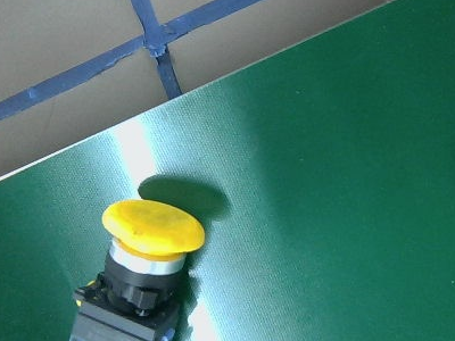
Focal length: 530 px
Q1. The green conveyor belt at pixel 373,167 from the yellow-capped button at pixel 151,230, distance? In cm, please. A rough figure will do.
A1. Measured in 3D, the distance from the green conveyor belt at pixel 373,167 to the yellow-capped button at pixel 151,230 is 9 cm.

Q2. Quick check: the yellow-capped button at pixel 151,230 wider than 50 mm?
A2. No

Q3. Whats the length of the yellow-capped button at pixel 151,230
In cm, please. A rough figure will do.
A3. The object referred to as the yellow-capped button at pixel 151,230 is roughly 4 cm long.

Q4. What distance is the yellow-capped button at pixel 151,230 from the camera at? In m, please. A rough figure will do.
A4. Relative to the camera, the yellow-capped button at pixel 151,230 sits at a depth of 0.20 m.

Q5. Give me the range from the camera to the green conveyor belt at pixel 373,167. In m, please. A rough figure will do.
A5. The green conveyor belt at pixel 373,167 appears at a camera distance of 0.20 m.

